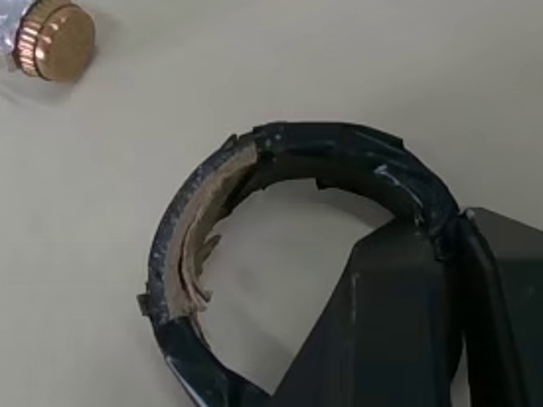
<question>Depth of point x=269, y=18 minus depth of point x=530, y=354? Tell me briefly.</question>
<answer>5.1cm behind.</answer>
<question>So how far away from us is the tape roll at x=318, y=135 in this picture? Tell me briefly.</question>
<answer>That's 10.1cm.</answer>
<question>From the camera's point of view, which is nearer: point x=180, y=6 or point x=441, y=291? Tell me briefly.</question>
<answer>That would be point x=441, y=291.</answer>
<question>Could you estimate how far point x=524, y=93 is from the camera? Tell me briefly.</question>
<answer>10.5cm.</answer>
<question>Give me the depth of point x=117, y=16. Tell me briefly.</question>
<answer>I'd estimate 12.2cm.</answer>
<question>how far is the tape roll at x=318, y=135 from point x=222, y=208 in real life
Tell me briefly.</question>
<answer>It comes to 1.7cm.</answer>
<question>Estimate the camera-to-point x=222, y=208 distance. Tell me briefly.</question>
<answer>It's roughly 10.6cm from the lens.</answer>
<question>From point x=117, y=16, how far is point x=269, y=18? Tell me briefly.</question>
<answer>The distance is about 2.4cm.</answer>
